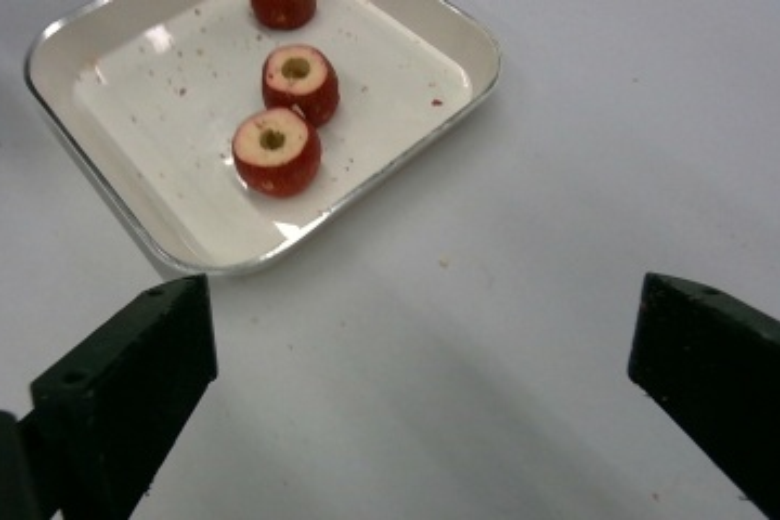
(1) Measuring sideways from the tray near [144, 68], which edge of the frame, left or right, could a ruler reach in the shortest distance?
A) left
B) right
Solution: A
(2) Once the photo is flipped top to bottom, which side of the frame holds the tray near [144, 68], left or right?
A) right
B) left
Solution: B
